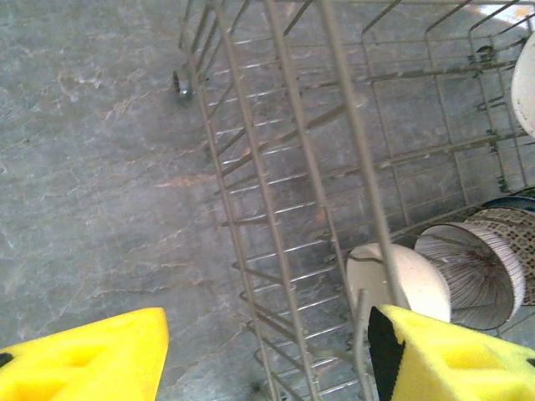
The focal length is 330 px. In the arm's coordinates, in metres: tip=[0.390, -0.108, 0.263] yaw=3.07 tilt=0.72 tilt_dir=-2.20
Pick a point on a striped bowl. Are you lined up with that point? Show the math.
Striped bowl: pixel (472, 271)
Going straight down, the gripper lands at: (163, 271)
Gap right in the picture ≈ 0.326 m
Gap up in the picture ≈ -0.008 m
Picture right, in the arm's axes = (cos(yaw), sin(yaw)) = (cos(3.07), sin(3.07)) = (-0.997, 0.072)
Picture up, in the arm's axes = (-sin(yaw), cos(yaw)) = (-0.072, -0.997)
Move = gap right * picture right + gap up * picture up = 0.326 * (-0.997, 0.072) + (-0.008) * (-0.072, -0.997) = (-0.324, 0.031) m
Target = tip + move = (0.390, -0.108) + (-0.324, 0.031) = (0.066, -0.077) m
Length of the move = sqrt((-0.324)^2 + 0.031^2) = 0.325 m
Lined up (within 0.02 m)? 0.325 >= 0.02, so no
